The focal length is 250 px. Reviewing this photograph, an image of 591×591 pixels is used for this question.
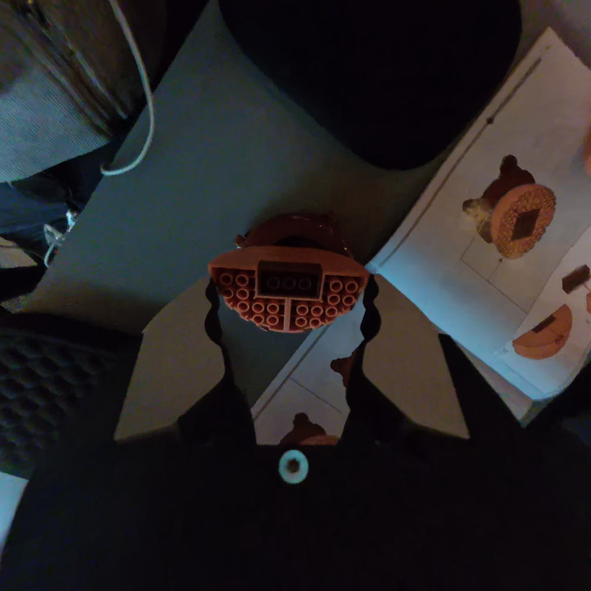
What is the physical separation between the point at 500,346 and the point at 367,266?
11.5cm

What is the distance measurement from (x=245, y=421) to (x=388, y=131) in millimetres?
233

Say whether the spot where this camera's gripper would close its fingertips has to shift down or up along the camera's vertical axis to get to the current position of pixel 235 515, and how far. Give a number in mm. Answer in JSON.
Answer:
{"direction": "down", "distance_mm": 48}

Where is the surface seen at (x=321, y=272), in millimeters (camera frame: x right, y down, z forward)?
(13, -11, 121)

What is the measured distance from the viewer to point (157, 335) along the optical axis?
0.09 m

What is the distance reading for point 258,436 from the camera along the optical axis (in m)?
0.20

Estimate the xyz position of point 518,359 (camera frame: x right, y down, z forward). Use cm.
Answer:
(16.6, 4.8, 18.4)

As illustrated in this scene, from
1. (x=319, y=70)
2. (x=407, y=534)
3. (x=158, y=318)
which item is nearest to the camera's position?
(x=407, y=534)

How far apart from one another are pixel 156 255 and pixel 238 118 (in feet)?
0.37

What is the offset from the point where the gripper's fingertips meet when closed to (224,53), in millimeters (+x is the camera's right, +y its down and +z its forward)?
(-46, -151, 22)

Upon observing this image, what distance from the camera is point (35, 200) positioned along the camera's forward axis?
231 millimetres

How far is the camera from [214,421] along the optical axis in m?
0.07

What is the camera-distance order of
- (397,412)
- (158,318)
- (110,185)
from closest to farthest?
(397,412) < (158,318) < (110,185)

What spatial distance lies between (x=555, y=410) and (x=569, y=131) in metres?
0.21

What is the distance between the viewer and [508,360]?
0.19 metres

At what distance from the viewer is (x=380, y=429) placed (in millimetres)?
68

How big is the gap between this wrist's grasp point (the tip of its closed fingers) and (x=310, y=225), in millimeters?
38

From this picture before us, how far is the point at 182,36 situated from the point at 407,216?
0.20m

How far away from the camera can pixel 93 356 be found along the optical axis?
17.3 cm

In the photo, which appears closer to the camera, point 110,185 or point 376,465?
point 376,465

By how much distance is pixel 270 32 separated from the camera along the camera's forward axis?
0.15 metres

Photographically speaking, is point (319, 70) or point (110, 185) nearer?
point (319, 70)

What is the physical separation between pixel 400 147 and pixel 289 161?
2.93 inches

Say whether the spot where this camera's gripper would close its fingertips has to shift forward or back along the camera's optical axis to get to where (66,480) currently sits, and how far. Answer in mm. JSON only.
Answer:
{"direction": "back", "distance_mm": 93}

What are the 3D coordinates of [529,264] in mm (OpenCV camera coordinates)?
(171, -22, 181)

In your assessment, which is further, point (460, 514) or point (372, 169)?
point (372, 169)

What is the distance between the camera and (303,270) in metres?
0.12
